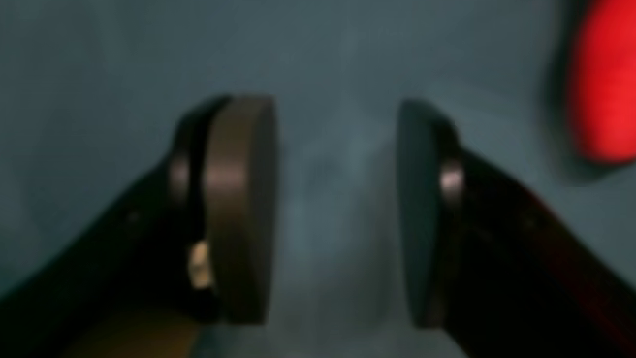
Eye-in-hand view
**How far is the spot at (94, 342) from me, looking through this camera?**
2.5 inches

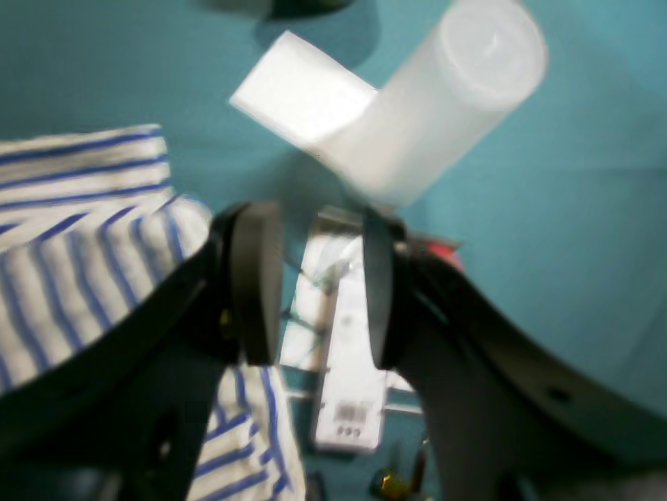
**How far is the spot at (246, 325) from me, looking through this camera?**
3.5 inches

